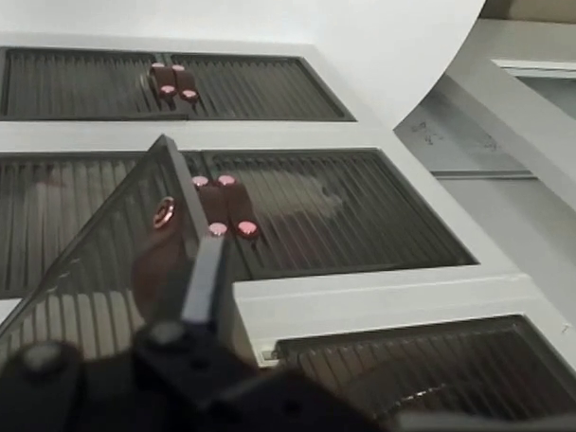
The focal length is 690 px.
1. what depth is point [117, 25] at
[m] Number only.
0.911
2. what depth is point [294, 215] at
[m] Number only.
0.619
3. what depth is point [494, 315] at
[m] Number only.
0.533
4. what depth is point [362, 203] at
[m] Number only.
0.652
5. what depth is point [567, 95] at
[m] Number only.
1.822
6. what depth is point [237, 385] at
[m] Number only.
0.099
